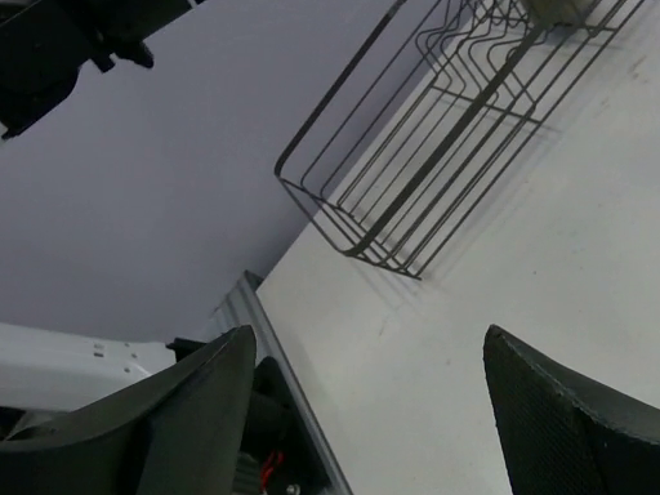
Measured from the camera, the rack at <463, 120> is 43.0 cm away.
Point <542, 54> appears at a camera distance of 54.9 cm.
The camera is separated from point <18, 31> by 29.1 cm.
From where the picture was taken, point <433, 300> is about 49.2 cm away.
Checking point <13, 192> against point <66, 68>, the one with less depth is point <66, 68>.
